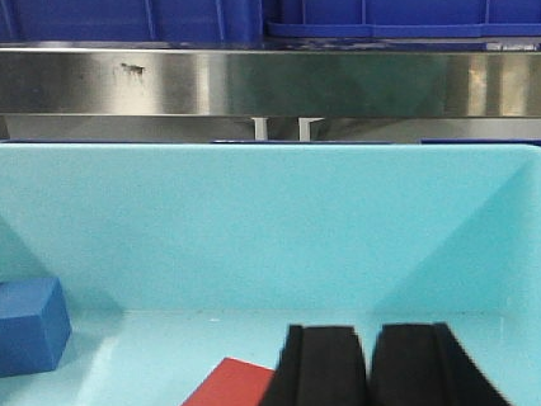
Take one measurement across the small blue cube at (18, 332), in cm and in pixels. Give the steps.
True size ≈ 4.9 cm
Edge pixels: (11, 281), (24, 375)
Apparent size = sqrt((24 - 11)^2 + (375 - 281)^2) = 95 px
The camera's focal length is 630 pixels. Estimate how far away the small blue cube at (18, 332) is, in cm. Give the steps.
Depth = focal length * true size / apparent size = 630 * 4.9 / 95 = 32.5 cm
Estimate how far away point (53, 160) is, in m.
0.33
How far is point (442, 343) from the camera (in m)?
0.10
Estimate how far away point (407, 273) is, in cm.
35.4
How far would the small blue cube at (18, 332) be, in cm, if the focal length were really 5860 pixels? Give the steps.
Depth = focal length * true size / apparent size = 5860 * 4.9 / 95 = 302.3 cm
